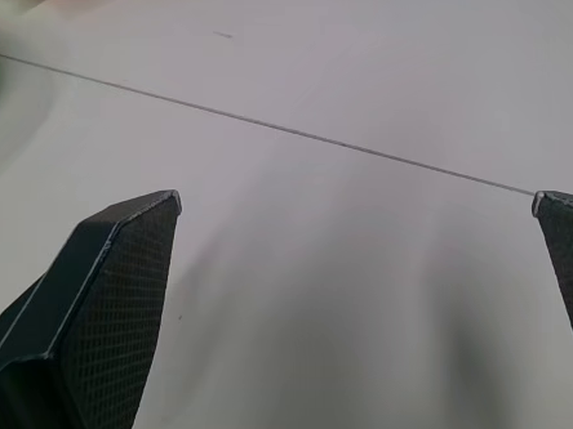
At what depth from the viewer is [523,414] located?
0.132 metres

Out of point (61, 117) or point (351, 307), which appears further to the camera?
point (61, 117)

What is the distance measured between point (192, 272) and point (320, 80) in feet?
0.390

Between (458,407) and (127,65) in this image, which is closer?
(458,407)

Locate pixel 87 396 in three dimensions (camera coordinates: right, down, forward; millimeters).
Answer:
(-25, 23, 65)

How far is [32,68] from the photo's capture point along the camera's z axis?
25.3cm

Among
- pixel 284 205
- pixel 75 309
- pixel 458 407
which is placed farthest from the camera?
pixel 284 205

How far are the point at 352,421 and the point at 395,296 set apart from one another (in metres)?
0.040

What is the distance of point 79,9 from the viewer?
295 mm

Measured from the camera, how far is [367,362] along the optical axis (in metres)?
0.144

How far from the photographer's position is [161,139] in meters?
0.212

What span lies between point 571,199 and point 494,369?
0.065 metres

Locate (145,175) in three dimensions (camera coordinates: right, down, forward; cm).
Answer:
(-5.5, -1.5, 19.8)

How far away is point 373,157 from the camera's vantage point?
0.201 meters

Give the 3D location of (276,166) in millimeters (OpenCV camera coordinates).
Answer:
(-4, -19, 199)

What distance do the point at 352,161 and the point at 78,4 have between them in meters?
0.213

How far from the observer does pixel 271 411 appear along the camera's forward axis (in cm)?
13.4

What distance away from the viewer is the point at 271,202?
7.32 inches

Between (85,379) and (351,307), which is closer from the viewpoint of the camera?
(85,379)

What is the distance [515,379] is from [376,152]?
0.322ft

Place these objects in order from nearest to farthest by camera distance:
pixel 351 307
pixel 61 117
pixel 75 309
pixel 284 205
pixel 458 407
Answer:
pixel 75 309, pixel 458 407, pixel 351 307, pixel 284 205, pixel 61 117

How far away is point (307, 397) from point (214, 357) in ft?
0.091

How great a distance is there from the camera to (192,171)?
0.198m
